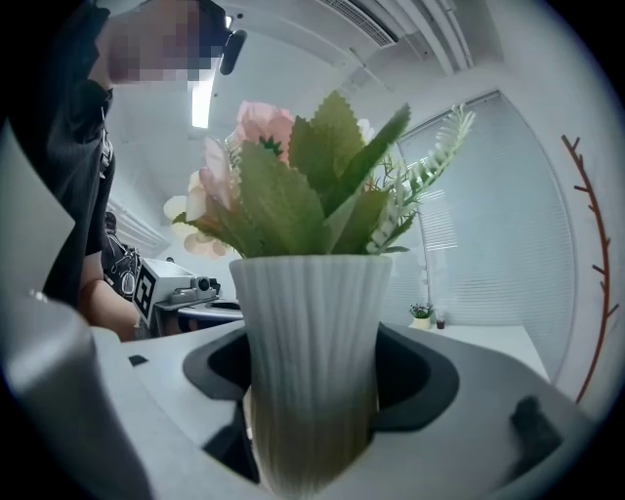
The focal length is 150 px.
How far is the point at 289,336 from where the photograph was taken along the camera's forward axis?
5.6cm

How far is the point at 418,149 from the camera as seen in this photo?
995 mm

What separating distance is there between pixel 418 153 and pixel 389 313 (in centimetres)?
146.0

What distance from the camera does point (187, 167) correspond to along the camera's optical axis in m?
1.918

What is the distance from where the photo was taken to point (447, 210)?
853 millimetres

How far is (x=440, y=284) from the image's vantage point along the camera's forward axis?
88.2 cm

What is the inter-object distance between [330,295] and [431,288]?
128.7 cm

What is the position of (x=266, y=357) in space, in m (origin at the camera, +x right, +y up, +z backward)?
(-0.023, -0.053, -0.060)

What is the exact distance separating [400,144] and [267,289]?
5.624 ft

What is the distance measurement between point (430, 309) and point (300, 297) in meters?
1.268

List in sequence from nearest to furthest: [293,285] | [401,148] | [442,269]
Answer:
[293,285] → [442,269] → [401,148]

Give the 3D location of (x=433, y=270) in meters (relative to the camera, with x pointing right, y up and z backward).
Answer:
(0.909, -0.159, -0.938)

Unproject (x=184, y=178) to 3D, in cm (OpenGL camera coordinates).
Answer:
(-226.8, 124.5, -194.3)

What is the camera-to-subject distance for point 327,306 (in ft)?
0.183

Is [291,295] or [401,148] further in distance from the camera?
[401,148]

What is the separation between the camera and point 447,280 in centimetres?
84.4

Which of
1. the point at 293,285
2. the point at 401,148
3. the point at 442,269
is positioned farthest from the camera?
the point at 401,148

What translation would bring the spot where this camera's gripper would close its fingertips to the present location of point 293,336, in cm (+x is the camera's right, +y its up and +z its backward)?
(-0.1, 1.7, 5.0)

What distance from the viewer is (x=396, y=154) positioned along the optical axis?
3.790 feet

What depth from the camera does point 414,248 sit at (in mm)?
1054

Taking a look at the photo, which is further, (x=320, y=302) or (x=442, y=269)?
(x=442, y=269)

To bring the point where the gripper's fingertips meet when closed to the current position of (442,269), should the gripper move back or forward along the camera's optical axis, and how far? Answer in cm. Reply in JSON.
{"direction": "forward", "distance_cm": 77.4}

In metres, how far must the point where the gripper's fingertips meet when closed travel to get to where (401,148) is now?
1.665

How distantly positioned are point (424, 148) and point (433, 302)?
1.277 metres

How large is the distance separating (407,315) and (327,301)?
137.3cm
